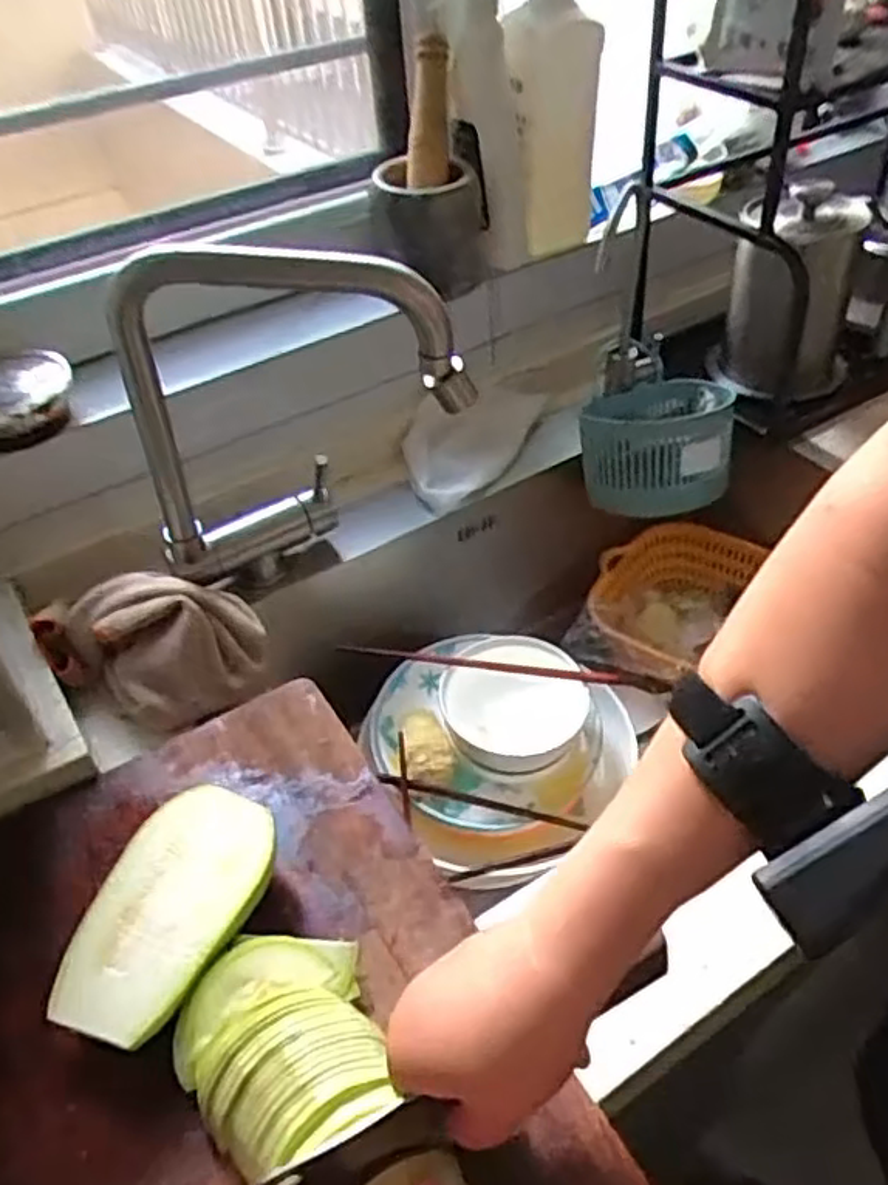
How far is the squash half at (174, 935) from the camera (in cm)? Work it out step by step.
Endpoints: (244, 796), (84, 1036)
Actual span ≈ 16.8 cm
Apparent span = √((244 − 84)² + (1036 − 796)²) = 288 px
Focal length ≈ 890 px
Depth = focal length × actual span / apparent span = 890 × 16.8 / 288 = 51.9 cm
